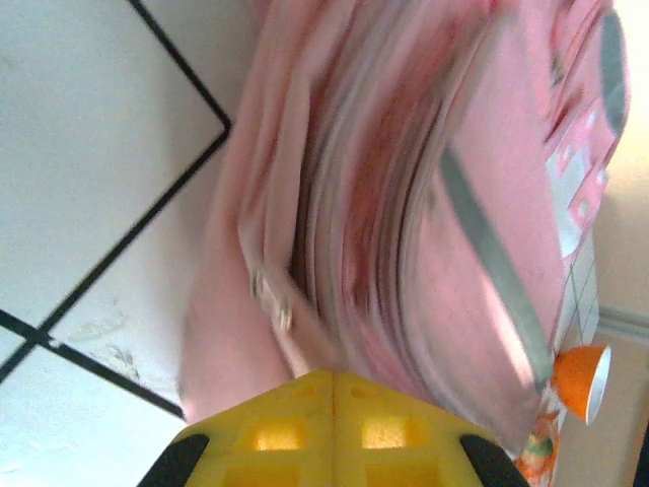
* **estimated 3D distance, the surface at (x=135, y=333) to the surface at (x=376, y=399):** 4.2 inches
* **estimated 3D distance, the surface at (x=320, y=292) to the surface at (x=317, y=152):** 1.7 inches
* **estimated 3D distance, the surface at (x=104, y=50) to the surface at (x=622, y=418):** 37.0 inches
